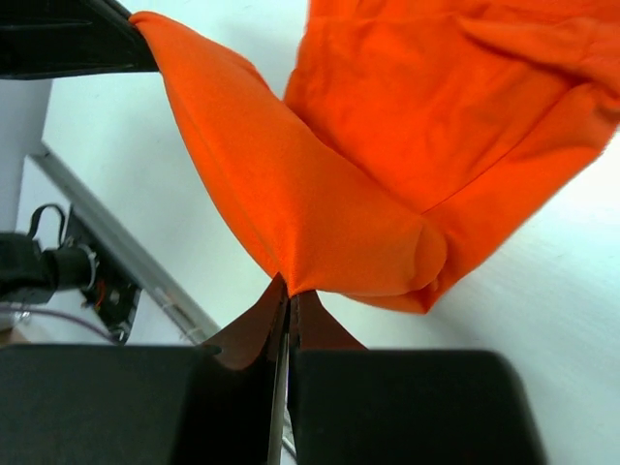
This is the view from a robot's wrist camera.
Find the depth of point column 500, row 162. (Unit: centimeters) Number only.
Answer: 24.2
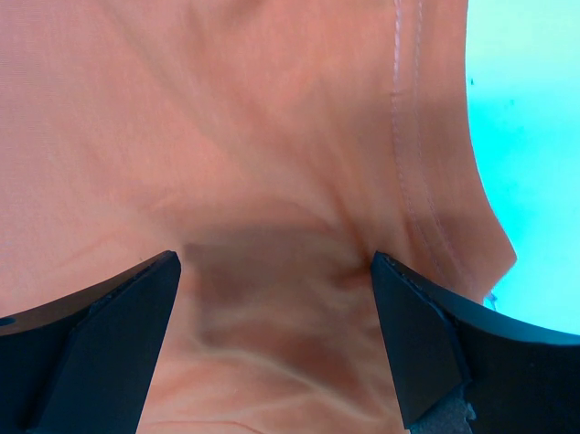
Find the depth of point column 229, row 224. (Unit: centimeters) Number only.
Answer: 15.9
